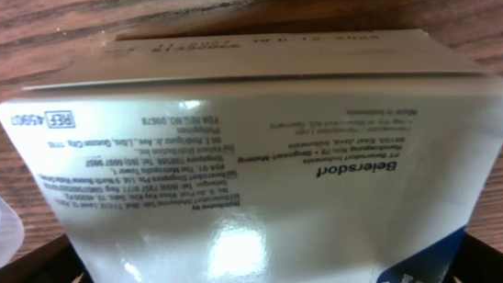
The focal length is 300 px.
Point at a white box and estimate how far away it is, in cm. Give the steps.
Pixel: (252, 158)
Endpoints: (22, 156), (496, 156)
Size in pixels = 496 - 22 = 474 px
Physical size ≈ 7.8 cm
Depth = focal length · physical size / size in pixels = 300 · 7.8 / 474 = 4.9 cm
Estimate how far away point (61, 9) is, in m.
0.075
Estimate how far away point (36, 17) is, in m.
0.077
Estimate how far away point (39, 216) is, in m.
0.115
